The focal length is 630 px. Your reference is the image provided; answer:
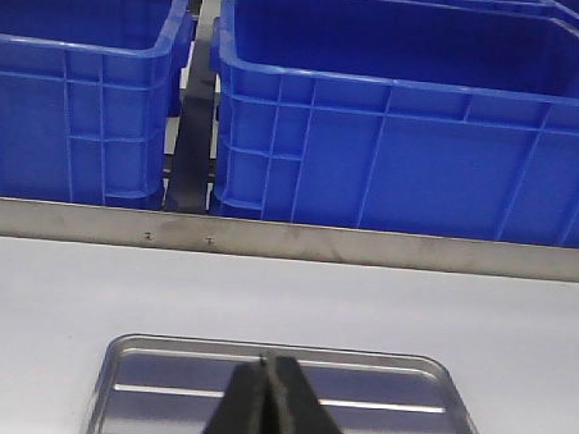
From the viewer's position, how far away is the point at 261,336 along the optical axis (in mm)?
476

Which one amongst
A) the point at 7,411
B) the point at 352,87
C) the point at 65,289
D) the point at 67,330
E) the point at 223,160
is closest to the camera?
the point at 7,411

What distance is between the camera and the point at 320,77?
1.718 feet

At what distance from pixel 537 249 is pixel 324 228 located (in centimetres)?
20.7

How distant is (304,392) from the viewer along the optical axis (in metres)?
0.098

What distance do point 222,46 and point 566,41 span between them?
0.469m

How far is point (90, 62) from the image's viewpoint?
50.3 cm

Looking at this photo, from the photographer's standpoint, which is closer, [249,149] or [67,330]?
[67,330]

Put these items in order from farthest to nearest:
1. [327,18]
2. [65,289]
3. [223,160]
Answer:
[327,18], [223,160], [65,289]

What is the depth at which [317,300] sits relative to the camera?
0.537 meters

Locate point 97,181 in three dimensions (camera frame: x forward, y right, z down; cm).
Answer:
(56.4, -17.3, -3.2)

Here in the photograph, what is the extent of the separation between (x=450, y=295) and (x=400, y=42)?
1.277 ft

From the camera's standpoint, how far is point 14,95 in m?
0.516

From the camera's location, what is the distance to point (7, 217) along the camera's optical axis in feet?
1.846

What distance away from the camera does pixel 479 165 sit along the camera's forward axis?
22.80 inches

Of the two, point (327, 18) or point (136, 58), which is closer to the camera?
point (136, 58)

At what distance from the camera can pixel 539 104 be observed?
548 millimetres

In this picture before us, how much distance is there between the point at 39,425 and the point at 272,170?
297 mm

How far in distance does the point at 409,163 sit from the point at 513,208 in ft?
0.370

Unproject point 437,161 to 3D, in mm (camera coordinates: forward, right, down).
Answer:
(575, 132, -49)

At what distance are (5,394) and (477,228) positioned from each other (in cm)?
43.8

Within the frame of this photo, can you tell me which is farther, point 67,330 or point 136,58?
point 136,58

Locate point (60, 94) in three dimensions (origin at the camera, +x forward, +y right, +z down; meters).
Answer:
(0.517, -0.189, -0.102)
